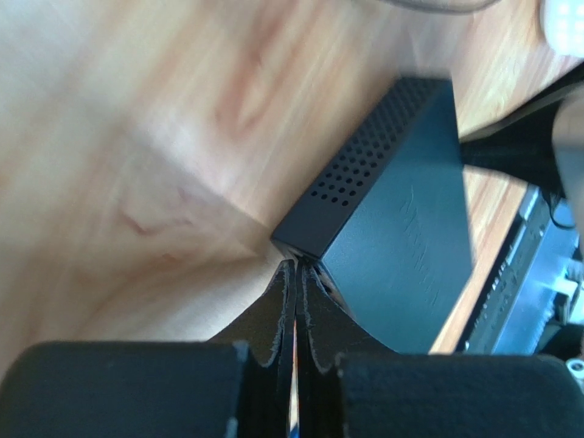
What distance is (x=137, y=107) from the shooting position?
101 millimetres

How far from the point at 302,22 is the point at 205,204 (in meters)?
0.068

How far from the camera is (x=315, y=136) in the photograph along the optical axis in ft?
0.501

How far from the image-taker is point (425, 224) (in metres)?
0.191

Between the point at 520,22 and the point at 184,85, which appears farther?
the point at 520,22

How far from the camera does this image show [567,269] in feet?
2.790

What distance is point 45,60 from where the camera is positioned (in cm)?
8.4

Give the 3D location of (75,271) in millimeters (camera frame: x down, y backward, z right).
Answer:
(14, -102, -56)

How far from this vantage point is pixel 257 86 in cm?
12.6

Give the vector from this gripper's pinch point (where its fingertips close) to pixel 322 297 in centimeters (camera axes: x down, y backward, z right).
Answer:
(0.1, 4.4, 0.6)

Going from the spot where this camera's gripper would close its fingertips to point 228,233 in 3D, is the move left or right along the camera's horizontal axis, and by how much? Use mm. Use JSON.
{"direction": "left", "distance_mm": 23}

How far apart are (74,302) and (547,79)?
41.4cm

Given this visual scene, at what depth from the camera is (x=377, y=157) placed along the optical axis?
0.517ft

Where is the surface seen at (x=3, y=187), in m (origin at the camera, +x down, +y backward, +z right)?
(-0.007, -0.085, -0.062)

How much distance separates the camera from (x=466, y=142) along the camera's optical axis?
0.644 ft

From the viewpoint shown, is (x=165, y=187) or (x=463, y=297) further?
(x=463, y=297)

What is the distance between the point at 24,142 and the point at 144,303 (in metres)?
0.055

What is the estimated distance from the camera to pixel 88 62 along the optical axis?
0.090 metres

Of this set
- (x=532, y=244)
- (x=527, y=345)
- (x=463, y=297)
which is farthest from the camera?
(x=527, y=345)

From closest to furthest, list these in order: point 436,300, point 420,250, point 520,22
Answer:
point 420,250 < point 436,300 < point 520,22

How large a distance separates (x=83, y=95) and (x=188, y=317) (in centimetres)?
7.6

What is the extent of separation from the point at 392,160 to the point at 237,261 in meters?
0.072

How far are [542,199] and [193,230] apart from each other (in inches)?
18.68

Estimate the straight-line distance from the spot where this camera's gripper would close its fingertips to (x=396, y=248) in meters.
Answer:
0.053

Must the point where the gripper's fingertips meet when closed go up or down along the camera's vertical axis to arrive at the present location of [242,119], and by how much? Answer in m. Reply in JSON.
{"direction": "up", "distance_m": 0.052}

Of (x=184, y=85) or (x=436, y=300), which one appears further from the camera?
(x=436, y=300)

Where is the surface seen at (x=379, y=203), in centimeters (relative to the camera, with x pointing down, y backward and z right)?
(-0.6, -15.7, 3.5)
